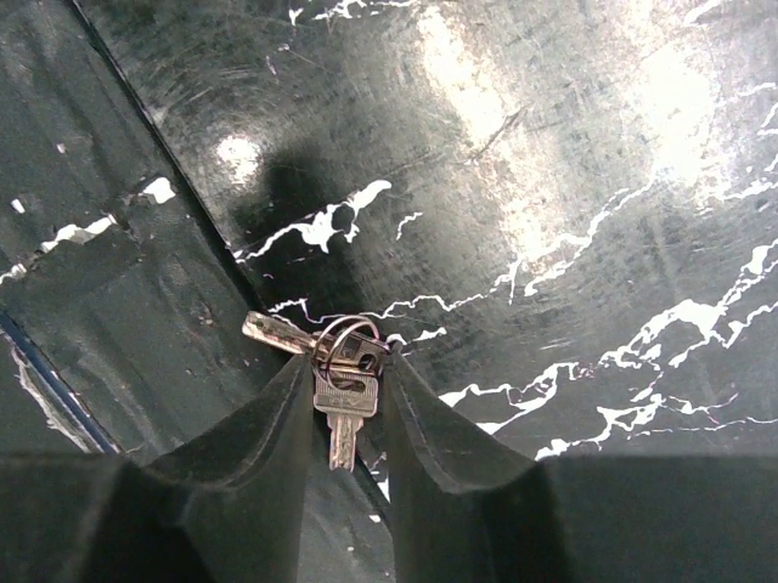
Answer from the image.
Q1. From the wrist camera view, how far is the small silver key at pixel column 347, row 400 from the fingertips?
A1. 0.4 inches

